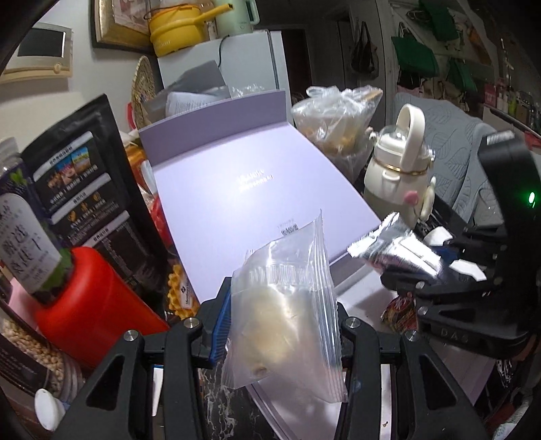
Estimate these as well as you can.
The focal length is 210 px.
Q: Depth reading at the spot at pixel (215, 390), in cm? Reply in plain English.
A: From the look of it, the spot at pixel (215, 390) is 16.3 centimeters from the camera.
Q: Looking at this photo, what's the depth of the spot at pixel (393, 246), in cm? Reply in plain English.
A: From the look of it, the spot at pixel (393, 246) is 15.0 centimeters from the camera.
Q: Depth of the spot at pixel (324, 53) from the viewer, in cm? Reply in plain English.
A: In this image, the depth of the spot at pixel (324, 53) is roughly 223.1 centimeters.
Q: whether the spot at pixel (346, 218) is farther from the viewer than the spot at pixel (417, 103)
Reply YES or NO.
A: NO
